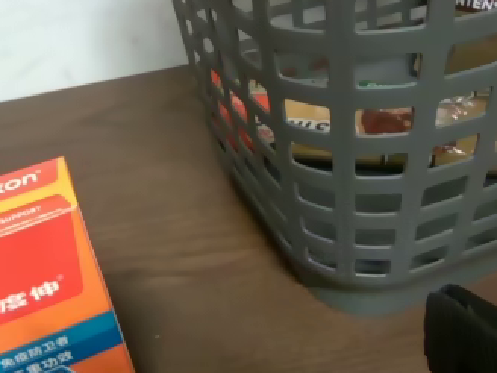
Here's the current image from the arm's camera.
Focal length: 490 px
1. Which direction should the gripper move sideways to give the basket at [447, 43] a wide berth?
Left.
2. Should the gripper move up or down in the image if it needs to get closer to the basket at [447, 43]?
Up.
